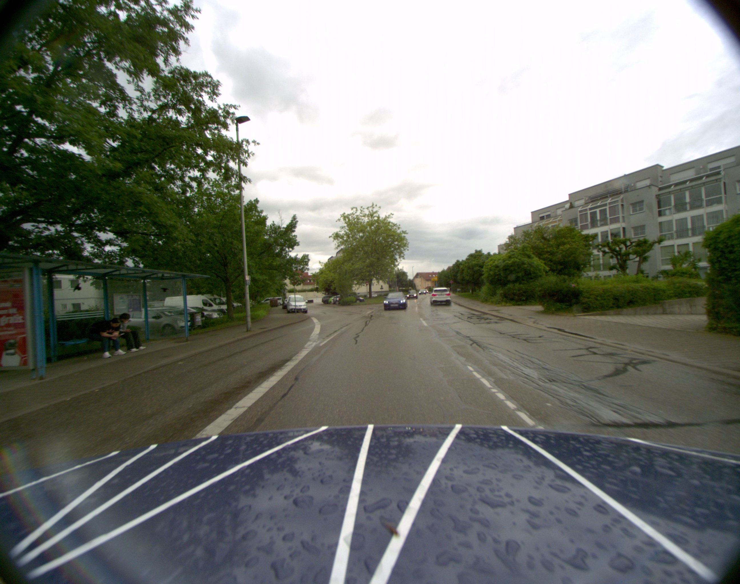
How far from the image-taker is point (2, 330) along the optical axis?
16.8 ft

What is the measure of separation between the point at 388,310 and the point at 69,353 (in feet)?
58.1

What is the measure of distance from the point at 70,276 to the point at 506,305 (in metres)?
20.2

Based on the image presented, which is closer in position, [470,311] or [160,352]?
[160,352]

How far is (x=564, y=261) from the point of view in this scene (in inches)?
927

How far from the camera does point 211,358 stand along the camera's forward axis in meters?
7.23

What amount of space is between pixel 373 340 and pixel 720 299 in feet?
28.7

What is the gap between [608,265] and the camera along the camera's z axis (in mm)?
31490

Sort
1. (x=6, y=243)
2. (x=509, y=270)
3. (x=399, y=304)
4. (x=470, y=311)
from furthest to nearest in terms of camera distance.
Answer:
(x=399, y=304) → (x=509, y=270) → (x=470, y=311) → (x=6, y=243)

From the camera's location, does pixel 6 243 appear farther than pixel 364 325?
No

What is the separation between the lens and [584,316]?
1151 cm

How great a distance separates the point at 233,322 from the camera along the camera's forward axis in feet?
51.8

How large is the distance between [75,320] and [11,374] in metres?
4.00

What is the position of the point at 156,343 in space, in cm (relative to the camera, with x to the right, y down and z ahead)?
(-815, 186, 985)

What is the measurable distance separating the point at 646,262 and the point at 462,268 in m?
18.0

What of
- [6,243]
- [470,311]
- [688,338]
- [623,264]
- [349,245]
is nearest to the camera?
[688,338]

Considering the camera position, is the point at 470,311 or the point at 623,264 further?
the point at 623,264

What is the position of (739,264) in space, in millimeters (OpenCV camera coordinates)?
(8144, -676, 5747)

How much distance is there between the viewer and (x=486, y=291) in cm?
2318

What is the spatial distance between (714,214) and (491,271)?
90.0 ft

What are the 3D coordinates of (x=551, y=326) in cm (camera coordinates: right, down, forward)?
(691, 122, 999)

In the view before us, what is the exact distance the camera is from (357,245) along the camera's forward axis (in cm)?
4936

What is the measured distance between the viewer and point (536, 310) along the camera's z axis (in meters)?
15.3
